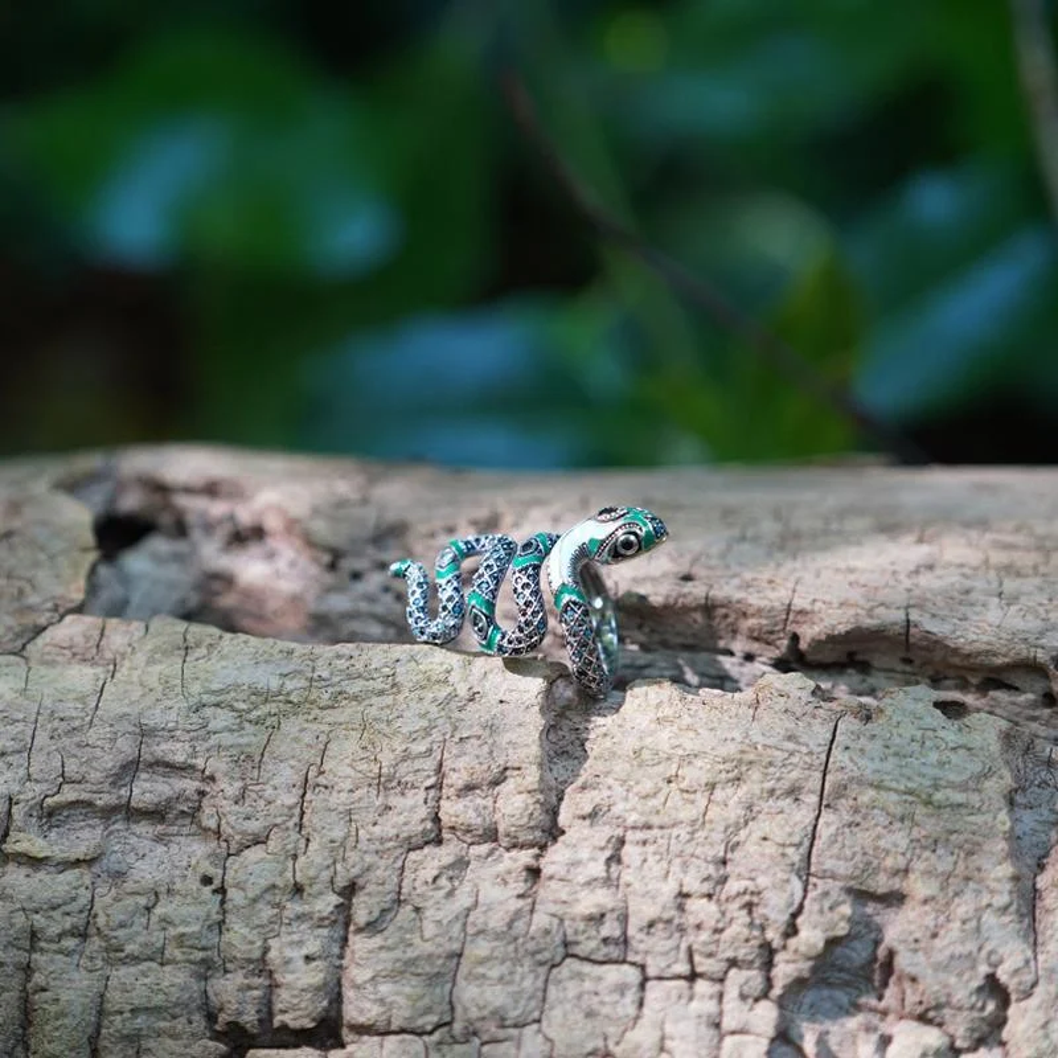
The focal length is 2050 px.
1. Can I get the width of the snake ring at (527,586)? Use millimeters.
about 22 mm
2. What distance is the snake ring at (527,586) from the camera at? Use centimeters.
about 28.1 cm
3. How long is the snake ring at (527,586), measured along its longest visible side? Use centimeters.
about 3.7 cm
